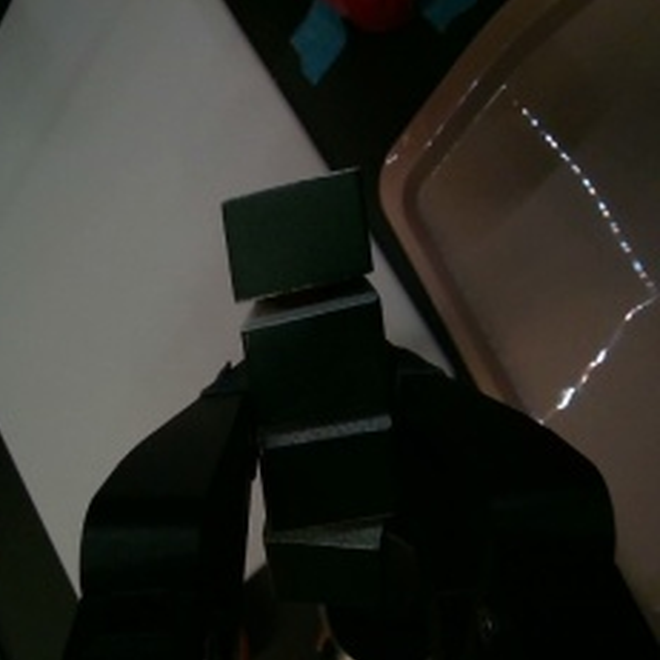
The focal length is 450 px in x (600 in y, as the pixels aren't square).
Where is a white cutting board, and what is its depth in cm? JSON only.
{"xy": [101, 241], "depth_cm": 29.6}
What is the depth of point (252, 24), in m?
0.252
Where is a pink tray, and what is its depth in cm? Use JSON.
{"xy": [541, 212], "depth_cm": 20.6}
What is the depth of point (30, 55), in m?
0.313
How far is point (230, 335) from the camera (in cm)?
26.6
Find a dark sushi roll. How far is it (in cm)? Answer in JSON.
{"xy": [301, 247], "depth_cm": 11.1}
